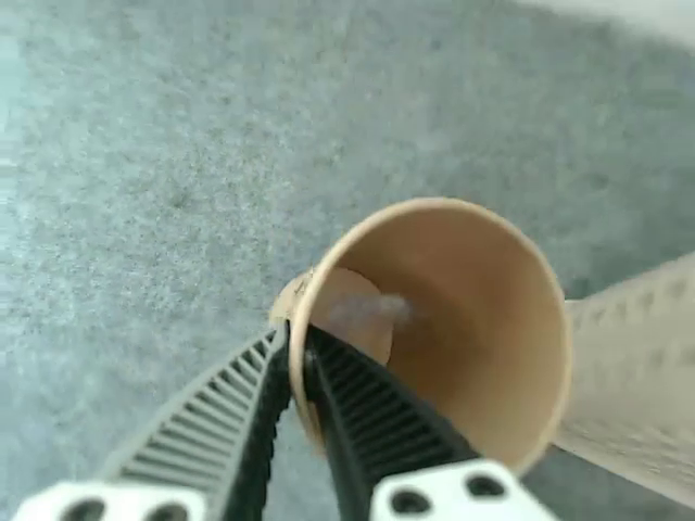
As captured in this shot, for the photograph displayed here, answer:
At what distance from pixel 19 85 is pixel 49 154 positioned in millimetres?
42

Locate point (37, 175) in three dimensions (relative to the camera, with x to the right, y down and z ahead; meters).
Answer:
(-0.144, -0.039, 0.238)

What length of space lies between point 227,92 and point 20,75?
104 mm

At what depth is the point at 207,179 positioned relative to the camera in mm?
240

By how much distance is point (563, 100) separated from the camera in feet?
0.85

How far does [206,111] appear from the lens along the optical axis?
24.6 cm

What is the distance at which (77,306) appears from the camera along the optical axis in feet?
0.74

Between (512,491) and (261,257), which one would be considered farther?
(261,257)

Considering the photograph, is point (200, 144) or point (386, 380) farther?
point (200, 144)

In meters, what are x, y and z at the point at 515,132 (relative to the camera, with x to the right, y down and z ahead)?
(0.091, -0.064, 0.254)

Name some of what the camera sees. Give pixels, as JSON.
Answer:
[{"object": "paper cup", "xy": [467, 315]}]

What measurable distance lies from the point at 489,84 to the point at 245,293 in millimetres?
164

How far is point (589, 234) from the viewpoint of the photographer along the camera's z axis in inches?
10.04

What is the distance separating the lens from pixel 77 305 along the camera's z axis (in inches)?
8.87

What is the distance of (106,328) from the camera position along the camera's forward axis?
22.4 centimetres

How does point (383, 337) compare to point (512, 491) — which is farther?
point (383, 337)

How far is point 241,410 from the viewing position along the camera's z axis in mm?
96

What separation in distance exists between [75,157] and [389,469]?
0.23 meters
